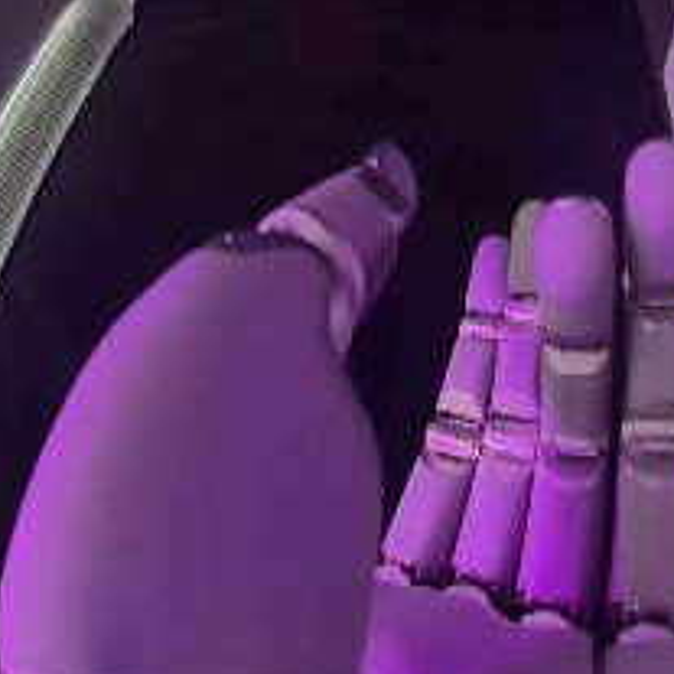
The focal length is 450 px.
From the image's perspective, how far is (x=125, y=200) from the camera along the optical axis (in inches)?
39.23

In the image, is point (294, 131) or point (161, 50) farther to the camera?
point (161, 50)

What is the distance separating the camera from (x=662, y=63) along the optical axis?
1.059 ft

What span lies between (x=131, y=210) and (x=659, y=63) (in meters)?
1.037

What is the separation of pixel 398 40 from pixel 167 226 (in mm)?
581

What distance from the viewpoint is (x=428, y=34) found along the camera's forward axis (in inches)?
31.16

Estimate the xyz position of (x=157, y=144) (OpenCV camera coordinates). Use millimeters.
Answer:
(-453, -384, 1012)

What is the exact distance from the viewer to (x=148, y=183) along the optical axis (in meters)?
0.978

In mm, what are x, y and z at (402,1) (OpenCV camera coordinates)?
(139, -590, 848)

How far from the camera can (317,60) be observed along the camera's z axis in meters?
0.884

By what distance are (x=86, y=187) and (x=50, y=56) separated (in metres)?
0.488

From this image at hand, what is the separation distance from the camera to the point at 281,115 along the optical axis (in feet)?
2.855

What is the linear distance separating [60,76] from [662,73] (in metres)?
1.612

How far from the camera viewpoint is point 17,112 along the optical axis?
44.24 inches

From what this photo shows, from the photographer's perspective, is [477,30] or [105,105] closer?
[477,30]

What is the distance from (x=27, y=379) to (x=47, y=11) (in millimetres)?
987

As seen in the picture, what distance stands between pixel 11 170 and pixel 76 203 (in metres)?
0.326

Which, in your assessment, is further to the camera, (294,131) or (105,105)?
(105,105)

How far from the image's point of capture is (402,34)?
0.817 m

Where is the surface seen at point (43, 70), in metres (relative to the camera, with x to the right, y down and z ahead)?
(-0.977, -0.696, 1.163)

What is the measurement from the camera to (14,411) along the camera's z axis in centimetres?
95.5
